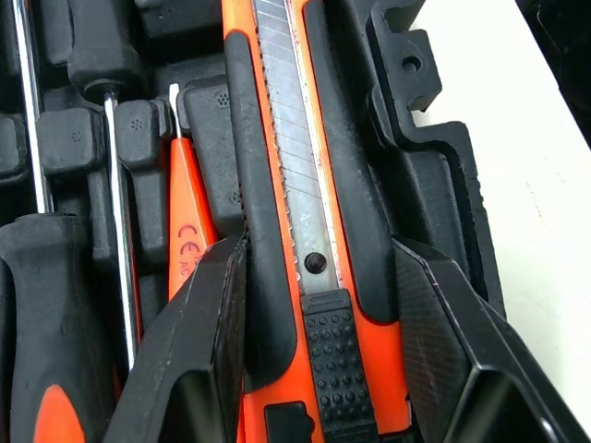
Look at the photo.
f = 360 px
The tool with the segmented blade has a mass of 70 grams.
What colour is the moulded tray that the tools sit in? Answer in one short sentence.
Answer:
The moulded tray is black.
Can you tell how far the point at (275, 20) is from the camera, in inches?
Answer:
4.1 in or so.
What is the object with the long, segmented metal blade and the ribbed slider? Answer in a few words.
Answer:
A snap-off utility knife
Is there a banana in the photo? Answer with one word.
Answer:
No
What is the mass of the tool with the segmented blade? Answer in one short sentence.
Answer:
Its mass is 70 grams.
